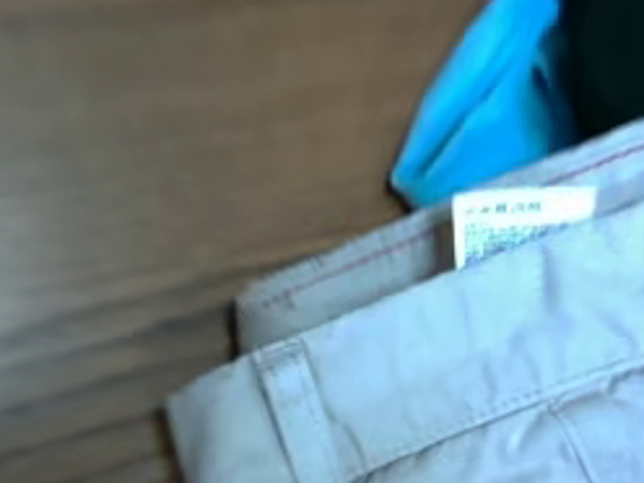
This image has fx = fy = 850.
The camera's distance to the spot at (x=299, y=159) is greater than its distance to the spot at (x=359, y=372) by 5.0 cm.
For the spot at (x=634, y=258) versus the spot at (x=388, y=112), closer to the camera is the spot at (x=634, y=258).
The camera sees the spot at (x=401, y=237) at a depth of 23.9 cm.
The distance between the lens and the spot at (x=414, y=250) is 23.8 cm.
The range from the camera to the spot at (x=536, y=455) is 21.8 cm.
